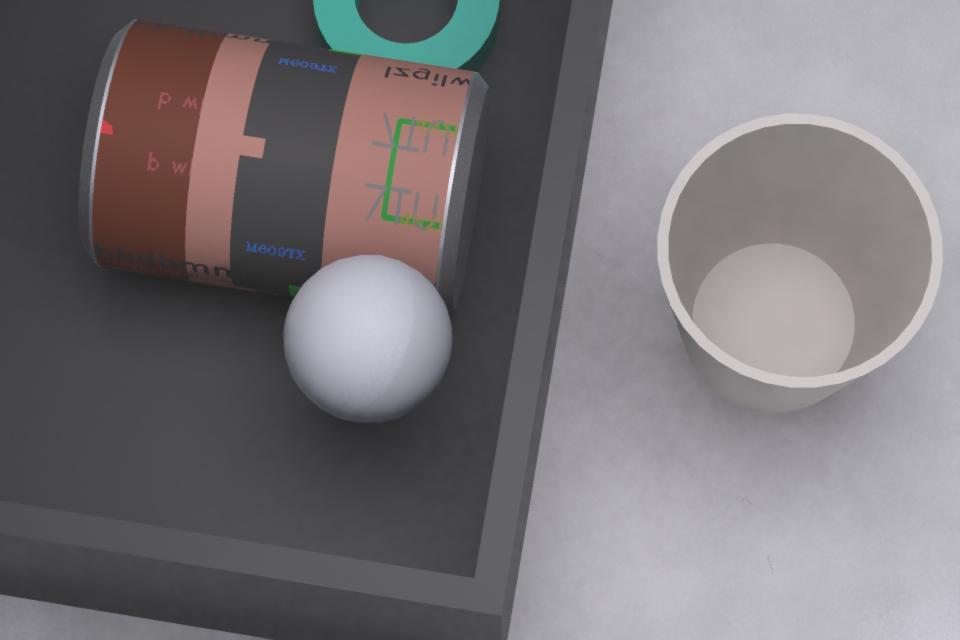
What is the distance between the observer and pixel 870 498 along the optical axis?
0.865m

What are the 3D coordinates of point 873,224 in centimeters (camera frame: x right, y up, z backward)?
(11.4, 2.8, -83.7)

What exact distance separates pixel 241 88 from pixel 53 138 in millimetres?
98

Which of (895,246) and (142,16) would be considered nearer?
(895,246)

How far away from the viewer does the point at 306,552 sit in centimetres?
74.0

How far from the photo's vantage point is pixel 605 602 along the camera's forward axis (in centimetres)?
85.7

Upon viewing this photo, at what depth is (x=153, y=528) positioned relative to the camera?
74.2 centimetres

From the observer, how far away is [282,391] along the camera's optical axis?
34.29 inches

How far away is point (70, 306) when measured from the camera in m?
0.878

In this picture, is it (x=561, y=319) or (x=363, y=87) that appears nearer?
(x=363, y=87)

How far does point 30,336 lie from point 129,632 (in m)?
0.096

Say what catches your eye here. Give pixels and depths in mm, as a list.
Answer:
- cup [796, 259]: 879 mm

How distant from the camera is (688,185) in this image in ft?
2.642

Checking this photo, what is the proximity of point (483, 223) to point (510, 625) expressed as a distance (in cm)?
12.4

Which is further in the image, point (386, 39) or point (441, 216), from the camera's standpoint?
point (386, 39)

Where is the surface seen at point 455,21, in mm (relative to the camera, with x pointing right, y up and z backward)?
(-7, 91, -880)

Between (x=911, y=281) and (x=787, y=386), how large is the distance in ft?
0.181

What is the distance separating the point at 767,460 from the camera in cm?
86.8
